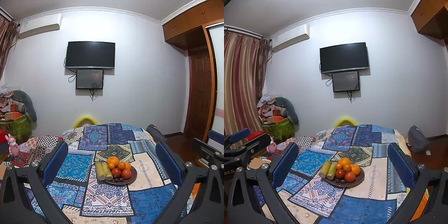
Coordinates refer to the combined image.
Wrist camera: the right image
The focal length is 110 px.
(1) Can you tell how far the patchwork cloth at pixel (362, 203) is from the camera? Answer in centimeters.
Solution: Roughly 26.8 centimeters.
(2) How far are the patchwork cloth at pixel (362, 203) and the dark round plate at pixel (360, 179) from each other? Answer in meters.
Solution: It comes to 0.134 meters.
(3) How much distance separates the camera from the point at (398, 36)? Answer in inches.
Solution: Depth: 47.7 inches.
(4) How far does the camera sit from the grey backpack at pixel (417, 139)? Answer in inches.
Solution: Approximately 48.5 inches.
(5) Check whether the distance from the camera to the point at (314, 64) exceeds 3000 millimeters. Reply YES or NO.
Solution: NO
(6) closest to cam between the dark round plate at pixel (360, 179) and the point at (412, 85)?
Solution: The dark round plate at pixel (360, 179) is closer.
